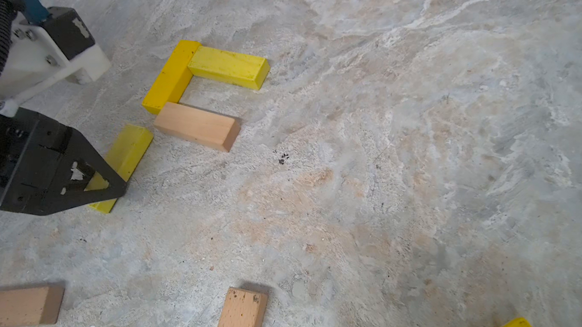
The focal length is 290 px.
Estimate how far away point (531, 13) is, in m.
0.28
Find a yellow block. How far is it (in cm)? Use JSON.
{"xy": [219, 65], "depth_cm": 31.4}
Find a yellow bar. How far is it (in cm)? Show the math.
Position in the image: (170, 83)
Endpoints: (153, 113), (196, 41)
Span in the image = sqrt((196 - 153)**2 + (113 - 41)**2) = 84 px
Actual span ~ 9.4 cm
Distance from the camera = focal length * actual span / span in the image = 290 * 9.4 / 84 = 32.5 cm
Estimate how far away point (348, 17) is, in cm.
32.3
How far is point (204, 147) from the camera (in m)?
0.30
